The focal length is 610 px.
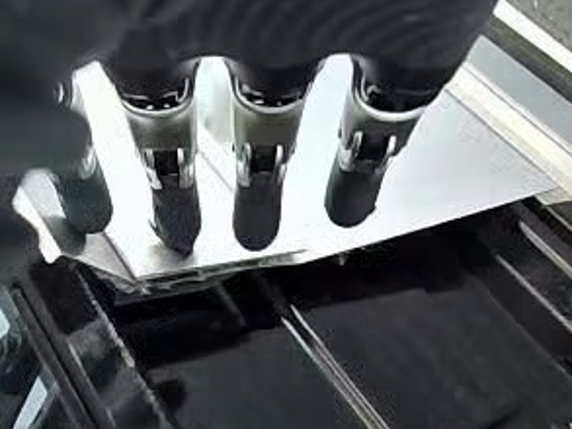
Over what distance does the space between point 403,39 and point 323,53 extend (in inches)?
0.41

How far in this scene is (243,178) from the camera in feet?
0.497

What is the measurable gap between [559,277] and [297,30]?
0.703ft

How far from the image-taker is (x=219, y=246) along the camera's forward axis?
0.181m

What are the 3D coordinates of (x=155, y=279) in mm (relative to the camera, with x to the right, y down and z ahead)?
(-36, 18, 167)

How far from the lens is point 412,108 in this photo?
134 mm

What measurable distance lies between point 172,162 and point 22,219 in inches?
3.05

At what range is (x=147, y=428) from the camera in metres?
0.141

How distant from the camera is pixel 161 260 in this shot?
0.170m

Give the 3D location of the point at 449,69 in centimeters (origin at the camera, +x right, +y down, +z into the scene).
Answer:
(2.6, -2.2, 10.9)

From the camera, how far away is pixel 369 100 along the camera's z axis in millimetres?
133

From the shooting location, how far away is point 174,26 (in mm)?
77

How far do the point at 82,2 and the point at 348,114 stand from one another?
0.303 feet

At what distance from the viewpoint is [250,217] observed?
16.2cm

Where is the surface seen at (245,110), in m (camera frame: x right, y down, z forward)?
(-0.009, -0.021, 0.133)

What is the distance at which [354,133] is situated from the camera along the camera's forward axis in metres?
0.146
